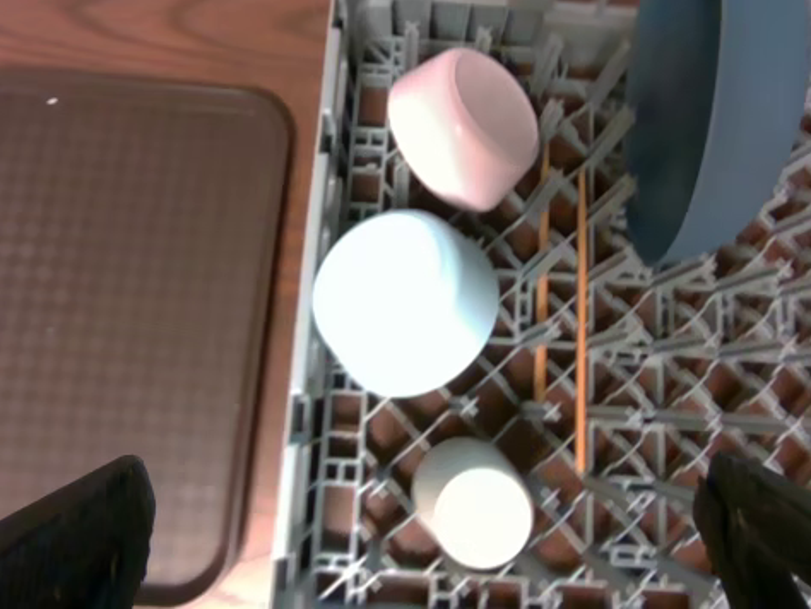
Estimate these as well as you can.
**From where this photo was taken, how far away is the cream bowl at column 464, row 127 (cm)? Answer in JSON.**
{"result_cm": 35.8}

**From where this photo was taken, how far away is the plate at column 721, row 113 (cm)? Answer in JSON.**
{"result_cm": 23.4}

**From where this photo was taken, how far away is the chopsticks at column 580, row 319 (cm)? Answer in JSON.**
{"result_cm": 43.5}

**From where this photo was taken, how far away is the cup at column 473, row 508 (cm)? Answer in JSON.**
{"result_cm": 32.9}

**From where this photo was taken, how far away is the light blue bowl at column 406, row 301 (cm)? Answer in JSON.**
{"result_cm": 31.3}

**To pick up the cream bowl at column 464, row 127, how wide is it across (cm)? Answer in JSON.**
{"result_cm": 10.6}

